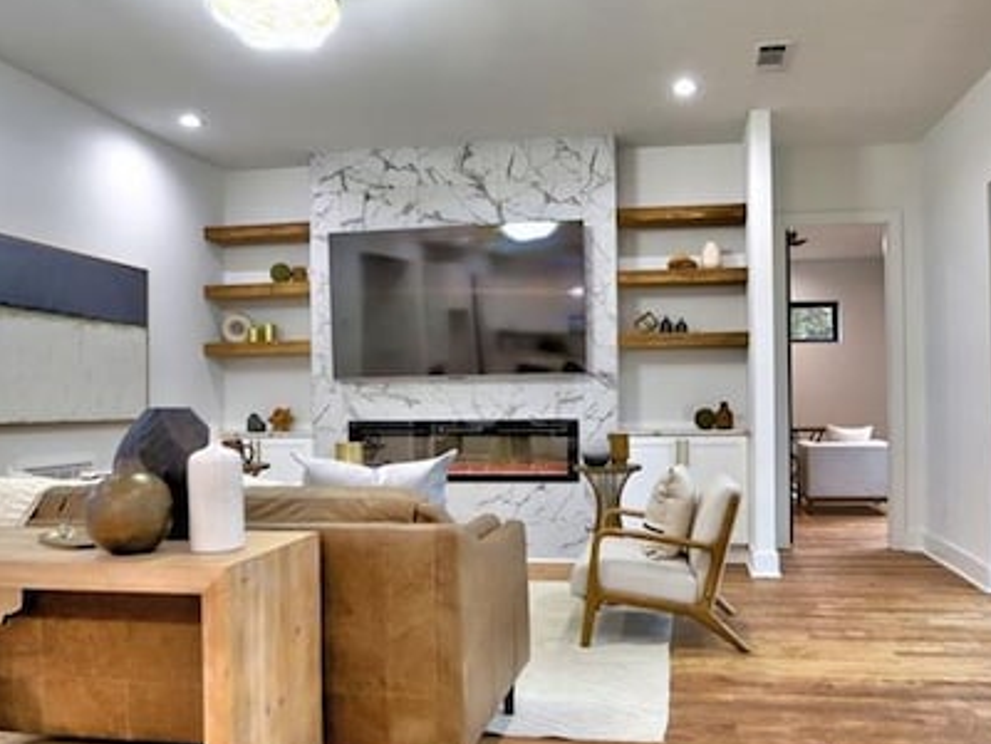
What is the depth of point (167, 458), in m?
1.969
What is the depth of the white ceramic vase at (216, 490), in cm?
182.3
